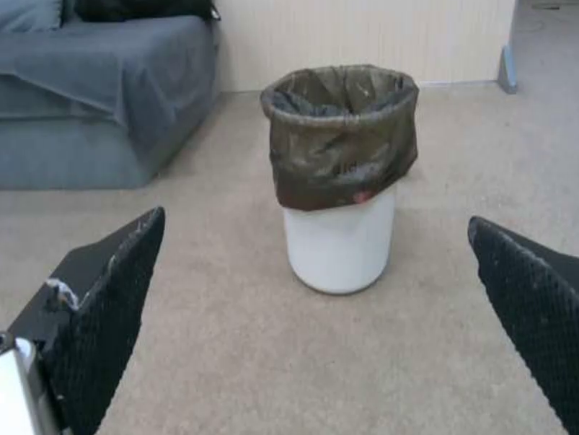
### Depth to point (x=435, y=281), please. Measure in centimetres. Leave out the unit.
62.1

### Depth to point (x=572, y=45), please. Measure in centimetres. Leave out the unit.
170.9

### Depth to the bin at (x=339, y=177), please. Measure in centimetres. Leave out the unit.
52.2

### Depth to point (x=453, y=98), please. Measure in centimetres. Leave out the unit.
132.3

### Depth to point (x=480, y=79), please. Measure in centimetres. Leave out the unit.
150.3

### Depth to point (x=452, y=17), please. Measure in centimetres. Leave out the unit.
143.5

